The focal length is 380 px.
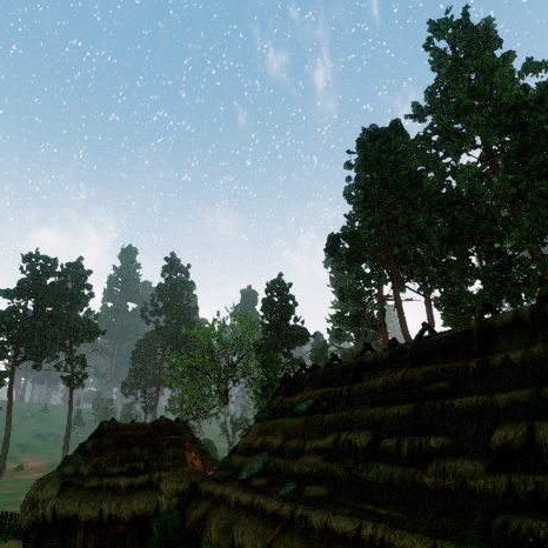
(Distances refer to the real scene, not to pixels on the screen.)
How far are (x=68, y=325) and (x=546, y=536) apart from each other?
2652 inches

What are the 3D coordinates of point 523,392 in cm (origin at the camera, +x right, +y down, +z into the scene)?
(386, 186, 605)

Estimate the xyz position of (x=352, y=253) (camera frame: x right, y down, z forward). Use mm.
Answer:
(8310, -2083, 41489)

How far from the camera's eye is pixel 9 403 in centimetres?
5344

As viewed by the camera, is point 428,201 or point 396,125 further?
point 396,125

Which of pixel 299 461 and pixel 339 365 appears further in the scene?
pixel 339 365

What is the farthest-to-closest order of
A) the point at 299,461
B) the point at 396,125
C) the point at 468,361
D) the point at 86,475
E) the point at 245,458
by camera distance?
the point at 396,125
the point at 86,475
the point at 245,458
the point at 299,461
the point at 468,361

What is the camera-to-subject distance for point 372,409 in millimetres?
8754

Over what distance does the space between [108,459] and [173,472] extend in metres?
2.92

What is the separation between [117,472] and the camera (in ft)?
43.8

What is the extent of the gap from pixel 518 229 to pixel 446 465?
29948mm

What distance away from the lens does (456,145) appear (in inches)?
1896

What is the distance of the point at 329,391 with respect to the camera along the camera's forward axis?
11435mm

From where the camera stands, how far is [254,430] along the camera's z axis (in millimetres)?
13340

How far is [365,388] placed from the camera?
32.8 ft

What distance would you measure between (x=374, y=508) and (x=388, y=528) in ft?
2.15

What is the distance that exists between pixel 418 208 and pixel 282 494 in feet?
121

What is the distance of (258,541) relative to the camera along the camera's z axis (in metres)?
7.78

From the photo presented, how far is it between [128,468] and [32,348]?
5718cm

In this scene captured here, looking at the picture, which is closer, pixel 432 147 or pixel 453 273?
pixel 453 273

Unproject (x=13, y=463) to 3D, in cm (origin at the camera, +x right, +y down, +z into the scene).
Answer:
(-4564, 3334, 6117)

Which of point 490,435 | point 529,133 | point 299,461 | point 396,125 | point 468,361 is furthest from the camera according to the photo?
point 396,125

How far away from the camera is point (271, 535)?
7501 mm
